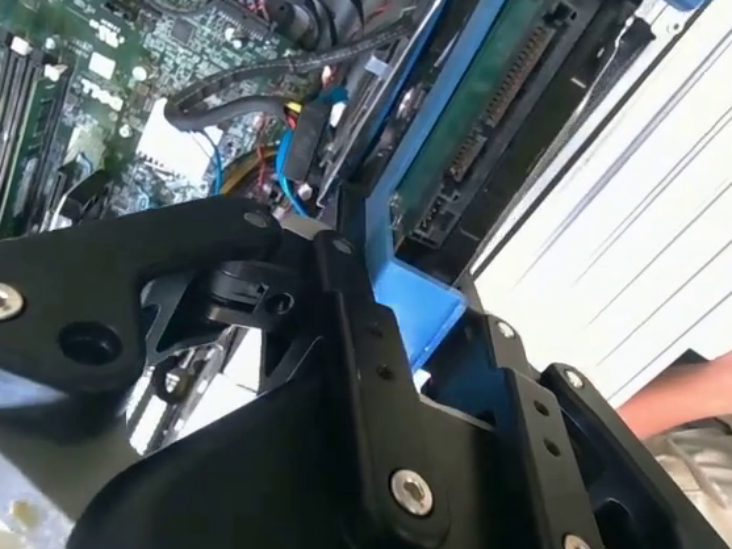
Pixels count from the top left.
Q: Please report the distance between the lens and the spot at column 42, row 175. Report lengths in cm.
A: Around 35.3 centimetres.
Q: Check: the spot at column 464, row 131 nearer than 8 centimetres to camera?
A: No
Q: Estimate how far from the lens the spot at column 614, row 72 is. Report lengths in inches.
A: The spot at column 614, row 72 sits about 7.2 inches away.
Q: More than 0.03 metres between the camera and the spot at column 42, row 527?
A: Yes
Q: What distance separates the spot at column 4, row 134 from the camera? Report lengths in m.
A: About 0.335 metres.
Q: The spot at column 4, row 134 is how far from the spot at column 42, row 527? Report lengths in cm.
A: I get 35.7 centimetres.
